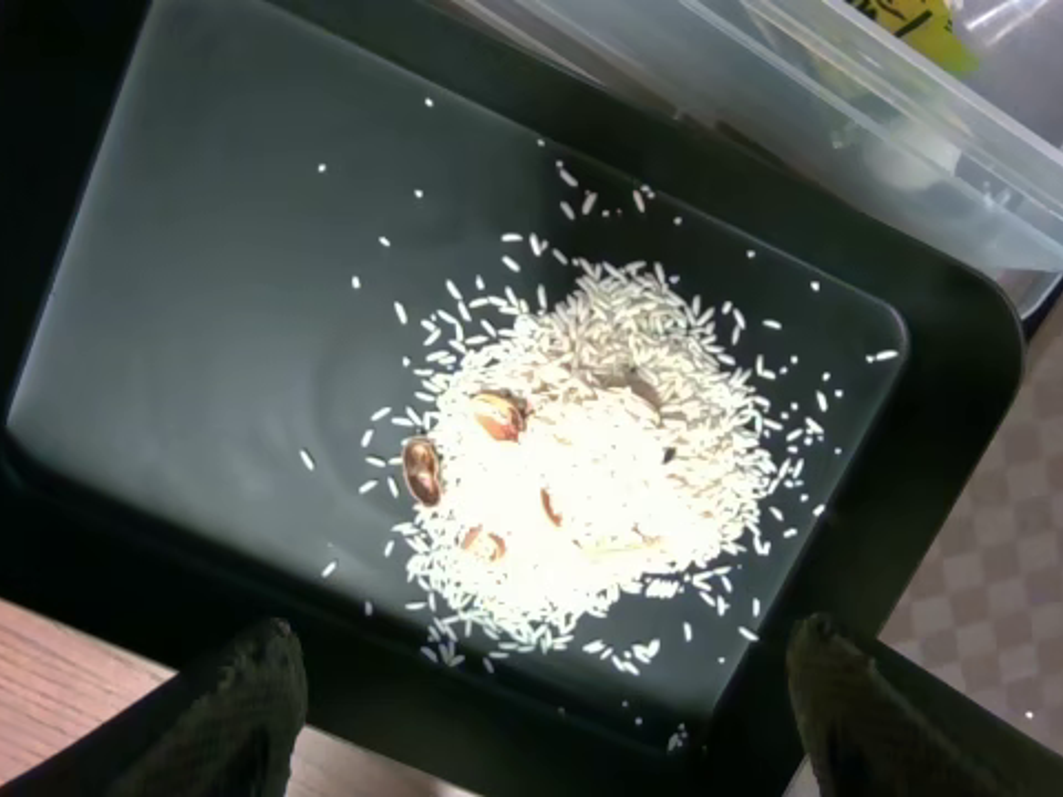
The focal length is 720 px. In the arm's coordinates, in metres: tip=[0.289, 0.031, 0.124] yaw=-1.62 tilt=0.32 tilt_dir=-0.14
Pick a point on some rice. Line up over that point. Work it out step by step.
Rice: pixel (581, 443)
Spot straight below the gripper: (526, 453)
Gap right in the image ≈ 0.017 m
Gap up in the image ≈ 0.004 m
Image right, in the arm's axes = (cos(yaw), sin(yaw)) = (cos(-1.62), sin(-1.62)) = (-0.049, -0.999)
Image up, in the arm's axes = (-sin(yaw), cos(yaw)) = (0.999, -0.049)
Move = gap right · image right + gap up · image up = 0.017 · (-0.049, -0.999) + 0.004 · (0.999, -0.049) = (0.003, -0.017) m
Target = tip + move = (0.289, 0.031) + (0.003, -0.017) = (0.292, 0.014) m
Distance to move = √(0.003² + (-0.017)²) = 0.017 m
Already lined up (within 0.02 m)? 0.017 < 0.02, so yes
